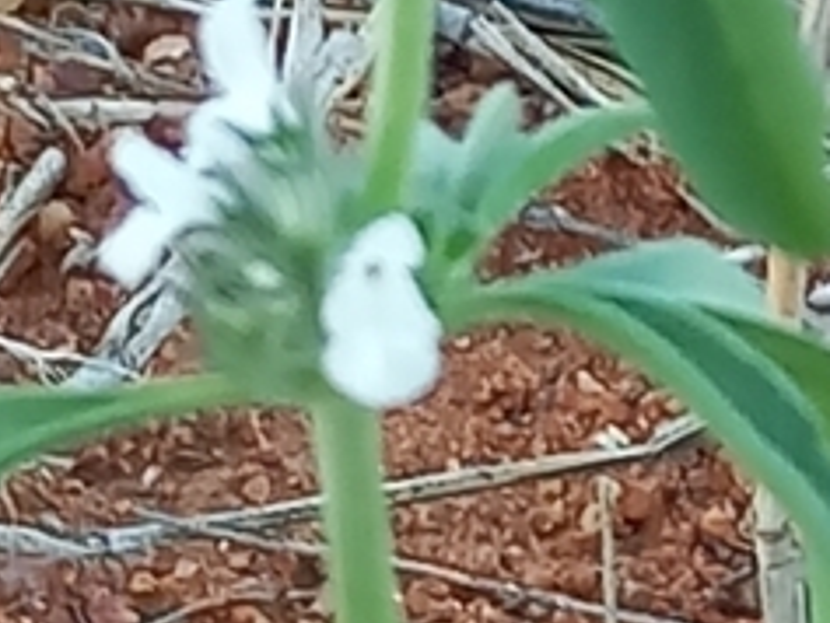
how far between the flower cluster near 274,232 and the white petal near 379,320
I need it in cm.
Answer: 1.1 cm
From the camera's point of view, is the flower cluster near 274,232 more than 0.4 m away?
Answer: no
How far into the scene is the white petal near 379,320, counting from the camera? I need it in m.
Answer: 0.217 m
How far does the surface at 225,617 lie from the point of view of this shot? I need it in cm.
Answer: 34.8 cm
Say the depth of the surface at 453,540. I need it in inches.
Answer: 13.9 in
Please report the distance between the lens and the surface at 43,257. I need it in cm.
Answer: 38.2 cm
